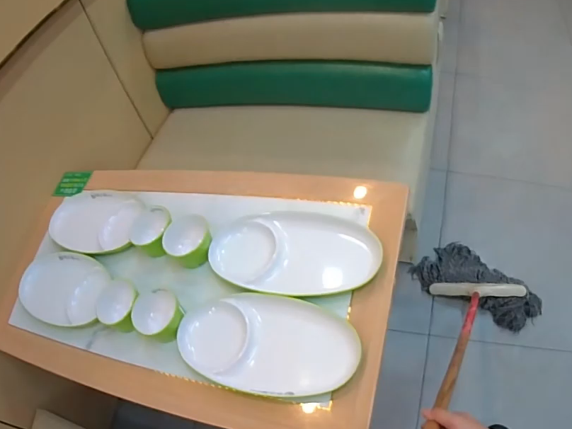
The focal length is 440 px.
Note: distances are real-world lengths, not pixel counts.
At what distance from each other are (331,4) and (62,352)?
1179 mm

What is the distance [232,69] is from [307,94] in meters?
0.291

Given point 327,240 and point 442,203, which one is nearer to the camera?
point 327,240

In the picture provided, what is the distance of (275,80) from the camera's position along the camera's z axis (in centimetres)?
148.4

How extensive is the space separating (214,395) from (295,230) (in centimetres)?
36.2

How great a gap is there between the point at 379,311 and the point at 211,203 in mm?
432

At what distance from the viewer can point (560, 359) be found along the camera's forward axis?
3.982 feet

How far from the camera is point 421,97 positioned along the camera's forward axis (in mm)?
1371

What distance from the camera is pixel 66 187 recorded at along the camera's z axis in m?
1.222

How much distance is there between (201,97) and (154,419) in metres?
1.156

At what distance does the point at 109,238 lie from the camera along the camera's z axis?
1000 mm

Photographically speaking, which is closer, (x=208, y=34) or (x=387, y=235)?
(x=387, y=235)

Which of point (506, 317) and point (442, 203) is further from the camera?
point (442, 203)

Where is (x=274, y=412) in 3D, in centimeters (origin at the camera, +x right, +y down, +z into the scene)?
(-3.1, 35.6, 73.7)

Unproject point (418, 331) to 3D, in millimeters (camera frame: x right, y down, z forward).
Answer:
(458, 403, 1416)

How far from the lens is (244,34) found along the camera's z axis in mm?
1357

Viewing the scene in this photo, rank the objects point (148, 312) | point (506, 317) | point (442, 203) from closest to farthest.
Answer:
1. point (148, 312)
2. point (506, 317)
3. point (442, 203)

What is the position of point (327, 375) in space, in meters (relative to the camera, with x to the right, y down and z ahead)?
(0.066, 0.278, 0.716)

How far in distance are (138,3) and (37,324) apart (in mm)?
1096

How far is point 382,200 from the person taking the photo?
0.920 m

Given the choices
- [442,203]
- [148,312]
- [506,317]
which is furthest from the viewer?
[442,203]

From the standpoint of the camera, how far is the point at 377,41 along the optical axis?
1232mm

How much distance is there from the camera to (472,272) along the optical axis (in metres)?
1.441
